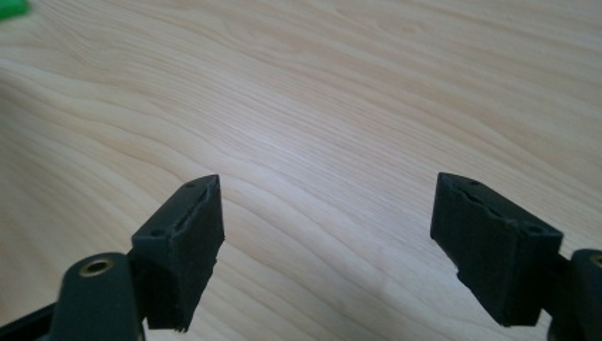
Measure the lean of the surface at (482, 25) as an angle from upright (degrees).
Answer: 90
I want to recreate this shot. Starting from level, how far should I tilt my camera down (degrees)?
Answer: 58
